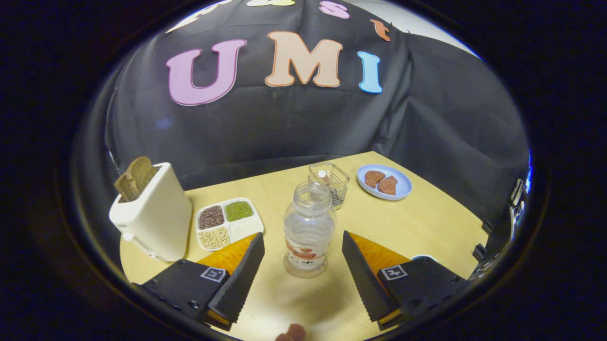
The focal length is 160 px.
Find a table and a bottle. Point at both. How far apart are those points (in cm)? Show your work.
Table: pixel (427, 222), depth ≈ 31.9 cm
Bottle: pixel (308, 227), depth ≈ 15.1 cm
Offset in the image plane ≈ 34.0 cm
Depth offset = 31.9 − 15.1 = 16.8 cm
Distance = √(offset in the image plane² + depth offset²) = √(34.0² + 16.8²) = 37.9 cm
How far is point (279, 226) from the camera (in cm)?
31.6
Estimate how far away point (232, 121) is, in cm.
47.8
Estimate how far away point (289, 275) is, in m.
0.21
